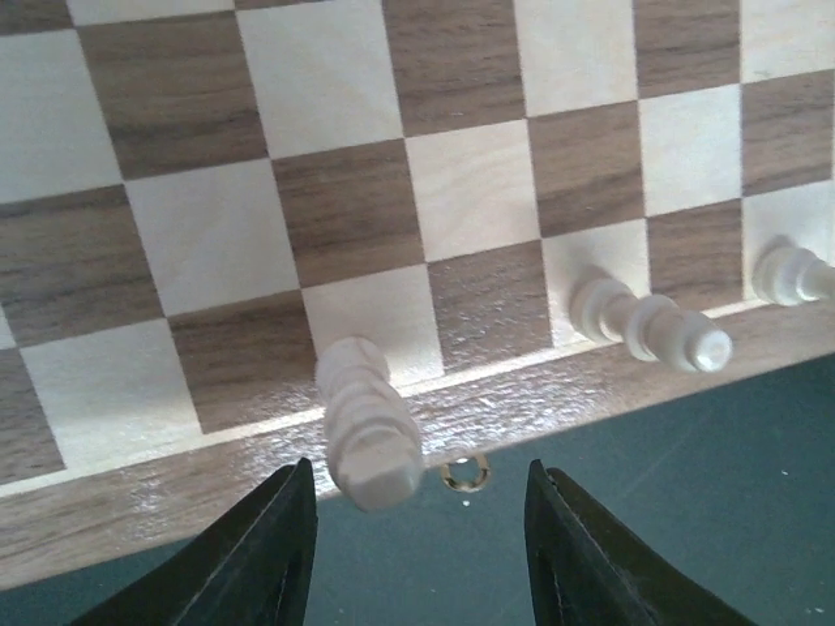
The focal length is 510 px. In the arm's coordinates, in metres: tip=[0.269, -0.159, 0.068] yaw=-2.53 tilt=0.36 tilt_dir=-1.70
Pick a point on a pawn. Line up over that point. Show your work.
Pawn: at (671, 335)
Going straight down, the gripper lands at: (387, 419)
Offset right in the picture ≈ 0.053 m
Offset up in the picture ≈ 0.028 m
Picture right, in the arm's axes = (cos(yaw), sin(yaw)) = (cos(-2.53), sin(-2.53)) = (-0.819, -0.574)
Picture up, in the arm's axes = (-sin(yaw), cos(yaw)) = (0.574, -0.819)
Move = offset right × picture right + offset up × picture up = 0.053 × (-0.819, -0.574) + 0.028 × (0.574, -0.819) = (-0.027, -0.053) m
New position = tip + move = (0.269, -0.159) + (-0.027, -0.053) = (0.242, -0.212) m
Length of the move = √((-0.027)² + (-0.053)²) = 0.059 m
Lined up already (within 0.02 m)? 0.059 ≥ 0.02, so no
